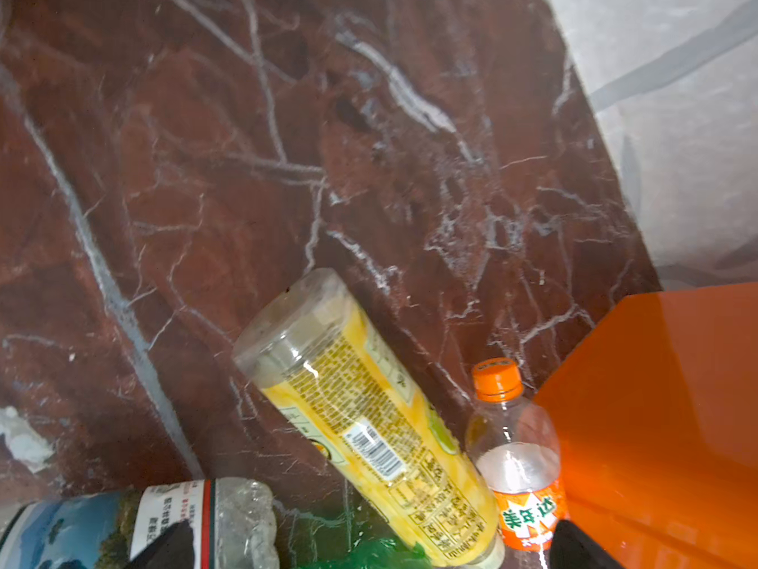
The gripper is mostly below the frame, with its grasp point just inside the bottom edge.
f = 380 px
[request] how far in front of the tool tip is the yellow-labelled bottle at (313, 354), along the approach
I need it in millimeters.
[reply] 78
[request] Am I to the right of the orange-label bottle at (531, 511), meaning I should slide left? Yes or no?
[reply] no
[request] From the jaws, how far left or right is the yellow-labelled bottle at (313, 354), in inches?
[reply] 0.9 left
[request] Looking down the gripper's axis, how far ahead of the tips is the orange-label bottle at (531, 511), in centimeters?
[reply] 10.7
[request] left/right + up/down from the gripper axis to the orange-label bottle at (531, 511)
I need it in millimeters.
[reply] 107 right, then 121 down
